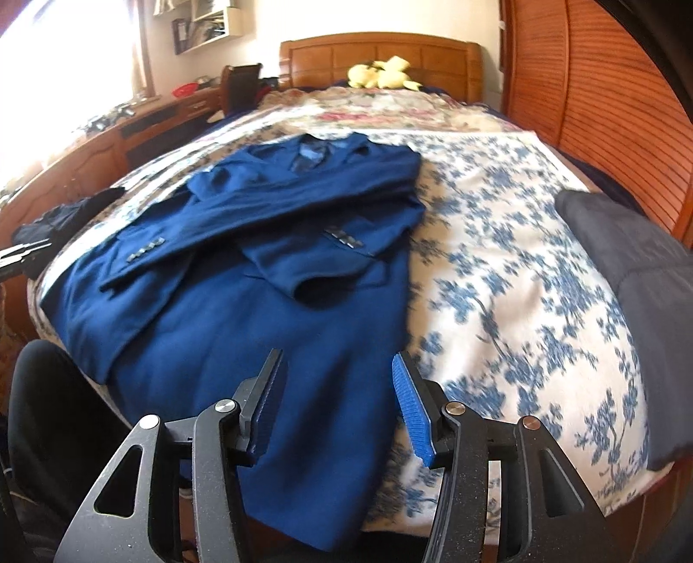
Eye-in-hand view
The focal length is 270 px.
[request] Which is farther away in this picture, the spot at (231, 72) or the spot at (374, 171)?
A: the spot at (231, 72)
B: the spot at (374, 171)
[reply] A
[request] Report the depth value at the spot at (338, 294).
A: 601mm
B: 201mm
C: 348mm
[reply] B
[request] Is the spot at (367, 409) at a shallower depth than the spot at (402, 271)?
A: Yes
B: No
[reply] A
[request] Which is farther away in this picture, the spot at (331, 68) or the spot at (401, 187)?
A: the spot at (401, 187)
B: the spot at (331, 68)
[reply] B
[request] Estimate, in the real 3D scene, the distance from the spot at (401, 187) to the spot at (338, 294).
A: 366mm
B: 207mm
[reply] B
[request] how far is it the spot at (374, 171) to the spot at (331, 68)
A: 1733mm
B: 2811mm
[reply] A
